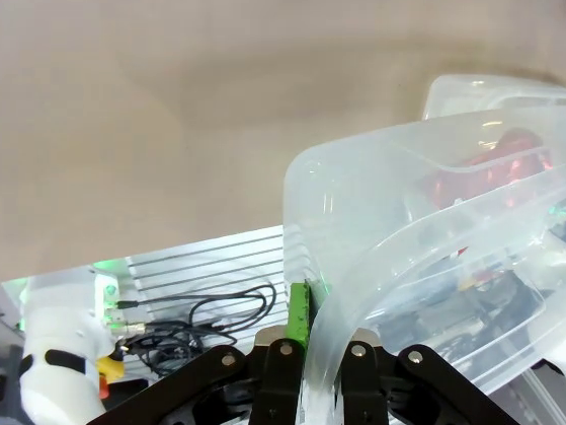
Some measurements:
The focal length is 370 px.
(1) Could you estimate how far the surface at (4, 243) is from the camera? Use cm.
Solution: Depth: 29.4 centimeters.
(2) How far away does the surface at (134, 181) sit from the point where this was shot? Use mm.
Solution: Depth: 329 millimeters.
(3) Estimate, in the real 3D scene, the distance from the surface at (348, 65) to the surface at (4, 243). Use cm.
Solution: Estimated: 38.9 centimeters.
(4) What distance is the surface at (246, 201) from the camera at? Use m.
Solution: Looks like 0.399 meters.
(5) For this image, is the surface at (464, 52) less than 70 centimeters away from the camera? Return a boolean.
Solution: True
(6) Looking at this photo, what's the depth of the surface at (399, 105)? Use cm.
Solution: Looks like 37.8 centimeters.
